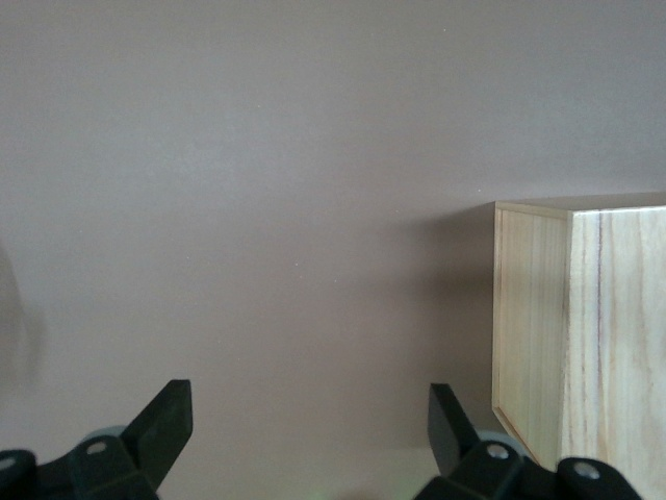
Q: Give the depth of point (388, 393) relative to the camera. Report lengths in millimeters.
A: 668 millimeters
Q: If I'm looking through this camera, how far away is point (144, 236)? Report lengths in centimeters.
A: 63 centimeters
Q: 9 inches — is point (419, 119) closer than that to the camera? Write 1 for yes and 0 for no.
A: 0
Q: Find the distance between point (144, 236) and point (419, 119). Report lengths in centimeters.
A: 46 centimeters
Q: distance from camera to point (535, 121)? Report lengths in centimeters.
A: 59 centimeters
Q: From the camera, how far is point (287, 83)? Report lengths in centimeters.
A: 59 centimeters
